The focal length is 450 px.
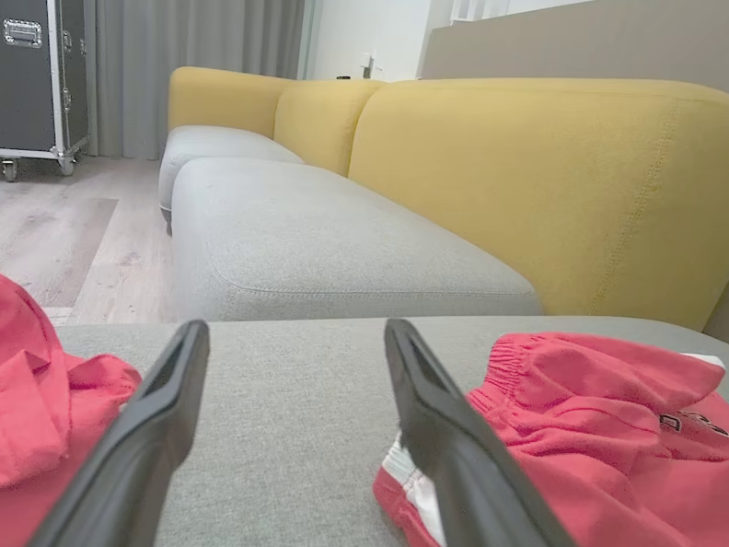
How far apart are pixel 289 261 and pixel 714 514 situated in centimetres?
50.4

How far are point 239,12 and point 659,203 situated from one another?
3201mm

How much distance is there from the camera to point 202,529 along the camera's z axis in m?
0.187

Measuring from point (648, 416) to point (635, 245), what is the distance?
0.563 meters

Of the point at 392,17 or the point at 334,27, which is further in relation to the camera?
the point at 334,27

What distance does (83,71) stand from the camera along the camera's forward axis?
8.483ft

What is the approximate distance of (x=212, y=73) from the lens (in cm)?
250.9

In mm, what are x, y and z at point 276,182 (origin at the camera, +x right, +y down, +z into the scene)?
(-211, -217, 1077)

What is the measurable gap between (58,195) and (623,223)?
2.151m

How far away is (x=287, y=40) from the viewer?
3.300 m

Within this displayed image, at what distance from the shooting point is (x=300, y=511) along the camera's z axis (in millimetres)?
209

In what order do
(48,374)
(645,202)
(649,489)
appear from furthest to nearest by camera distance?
(645,202) → (649,489) → (48,374)

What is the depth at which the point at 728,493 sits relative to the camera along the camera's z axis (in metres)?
0.254

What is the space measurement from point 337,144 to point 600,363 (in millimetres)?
1564

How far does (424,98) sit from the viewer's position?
1267mm

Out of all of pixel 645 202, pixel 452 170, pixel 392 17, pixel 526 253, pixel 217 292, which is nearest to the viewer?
pixel 217 292

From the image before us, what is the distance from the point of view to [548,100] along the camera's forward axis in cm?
90.3

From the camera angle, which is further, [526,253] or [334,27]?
[334,27]

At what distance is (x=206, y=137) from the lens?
6.408ft

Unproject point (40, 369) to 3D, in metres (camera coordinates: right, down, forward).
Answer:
(-0.149, 0.044, 0.184)

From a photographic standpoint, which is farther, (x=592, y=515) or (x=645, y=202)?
(x=645, y=202)

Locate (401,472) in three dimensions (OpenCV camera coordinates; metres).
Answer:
(0.017, 0.089, 0.201)

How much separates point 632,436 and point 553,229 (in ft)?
2.071
